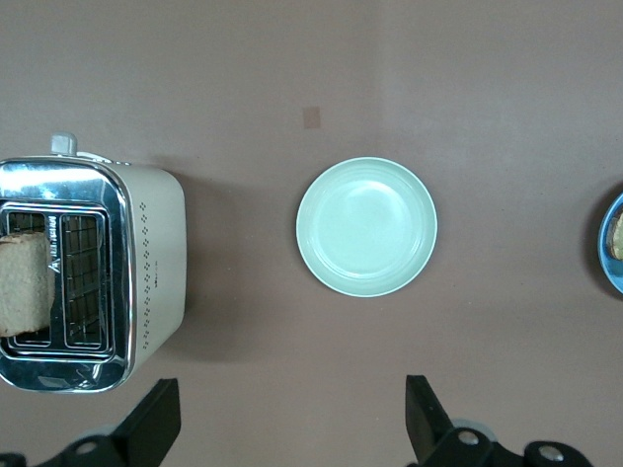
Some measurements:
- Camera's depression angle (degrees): 83 deg
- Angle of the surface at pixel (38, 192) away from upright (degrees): 88 deg
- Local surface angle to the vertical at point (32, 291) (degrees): 29 deg
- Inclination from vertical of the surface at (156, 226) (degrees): 1 deg
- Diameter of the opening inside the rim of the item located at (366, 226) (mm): 184 millimetres
